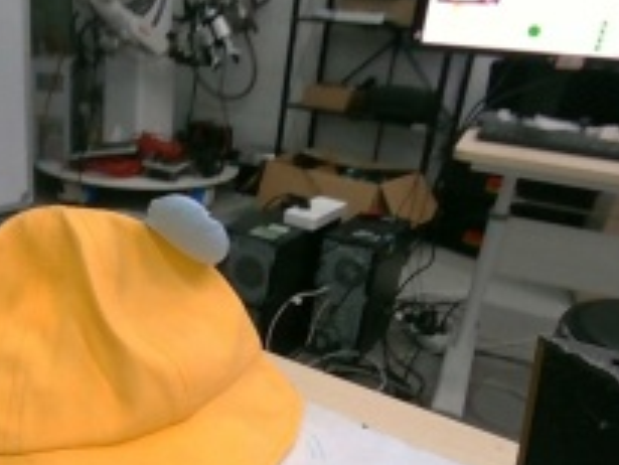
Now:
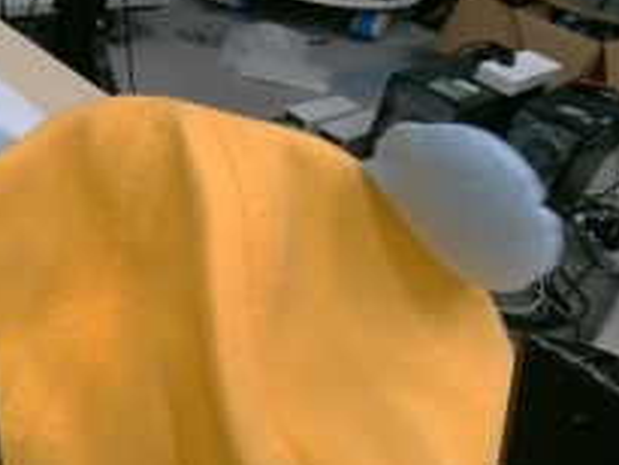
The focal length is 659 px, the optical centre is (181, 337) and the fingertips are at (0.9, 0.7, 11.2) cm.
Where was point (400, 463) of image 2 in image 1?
[191, 341]
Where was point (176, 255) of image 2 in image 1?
[71, 267]
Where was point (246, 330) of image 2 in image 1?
[106, 288]
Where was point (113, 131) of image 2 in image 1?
[35, 221]
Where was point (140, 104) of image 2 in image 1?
[44, 209]
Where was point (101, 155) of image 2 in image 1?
[31, 231]
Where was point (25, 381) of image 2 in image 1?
[12, 332]
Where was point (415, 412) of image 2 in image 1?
[194, 321]
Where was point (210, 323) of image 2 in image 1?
[90, 288]
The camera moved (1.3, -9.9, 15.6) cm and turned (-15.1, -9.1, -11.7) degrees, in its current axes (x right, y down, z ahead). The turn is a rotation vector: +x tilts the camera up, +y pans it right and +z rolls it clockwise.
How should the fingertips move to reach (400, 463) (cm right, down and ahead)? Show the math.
In image 1: (191, 341)
Lens distortion: small
Corrected for the turn = (191, 341) rotated by (15.1, 9.1, 11.7) degrees = (316, 176)
Disparity in y = 176 - 463 = -287 px
Pixels from centre = 176 - 337 = -161 px
Depth = (focal length * move down - pixels from centre * move ahead) / disparity = (659 * (-9.9) - (-161) * 15.6) / (-287) = (-6524.1 - (-2511.6)) / (-287) = -4012.5 / (-287) = 14.0 cm
Right of the camera = (x - centre x) * depth / focal length = (400 - 181) * 14.0 / 659 = 4.7 cm
Down from the camera = (y - centre y) * depth / focal length = (463 - 337) * 14.0 / 659 = 2.7 cm
Offset = (right, down, depth) - fingertips = (4.7, 2.7, 14.0) - (0.9, 0.7, 11.2) = (3.8, 2.0, 2.8) cm
Would closing now pinch that exact spot? no
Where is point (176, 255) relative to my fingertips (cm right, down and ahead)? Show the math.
In image 1: (71, 267)
Lens distortion: small
Corrected for the turn = (71, 267) rotated by (15.1, 9.1, 11.7) degrees = (208, 73)
Disparity in y = 73 - 255 = -182 px
Pixels from centre = 73 - 337 = -264 px
Depth = (focal length * move down - pixels from centre * move ahead) / disparity = (659 * (-9.9) - (-264) * 15.6) / (-182) = (-6524.1 - (-4118.4)) / (-182) = -2405.7 / (-182) = 13.2 cm
Right of the camera = (x - centre x) * depth / focal length = (176 - 181) * 13.2 / 659 = -0.1 cm
Down from the camera = (y - centre y) * depth / focal length = (255 - 337) * 13.2 / 659 = -1.6 cm
Offset = (right, down, depth) - fingertips = (-0.1, -1.6, 13.2) - (0.9, 0.7, 11.2) = (-1.0, -2.3, 2.0) cm
Would closing now pinch that exact spot? no
